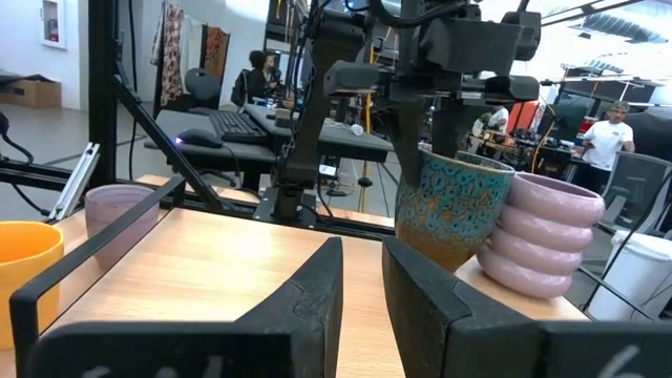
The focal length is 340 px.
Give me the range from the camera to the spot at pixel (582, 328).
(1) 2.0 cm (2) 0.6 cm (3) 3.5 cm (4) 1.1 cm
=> 3
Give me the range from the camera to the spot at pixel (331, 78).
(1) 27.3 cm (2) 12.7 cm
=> 1
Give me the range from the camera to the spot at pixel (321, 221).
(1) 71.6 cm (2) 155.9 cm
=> 1
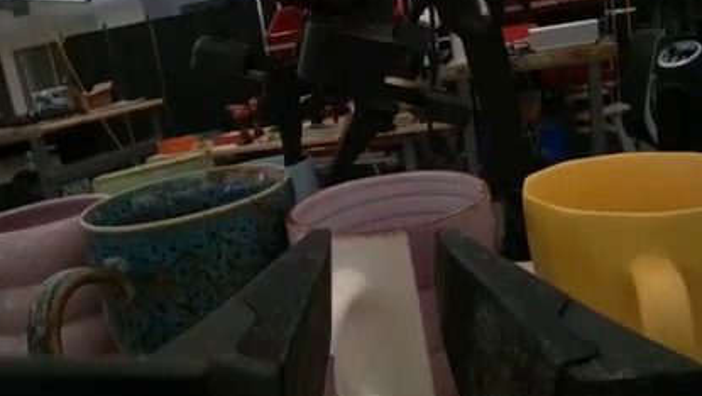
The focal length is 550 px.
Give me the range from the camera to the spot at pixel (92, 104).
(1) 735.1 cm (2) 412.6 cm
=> 2
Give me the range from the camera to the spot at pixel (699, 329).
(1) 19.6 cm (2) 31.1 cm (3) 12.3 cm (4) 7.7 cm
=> 1
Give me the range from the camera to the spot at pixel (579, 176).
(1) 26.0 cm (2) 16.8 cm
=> 1
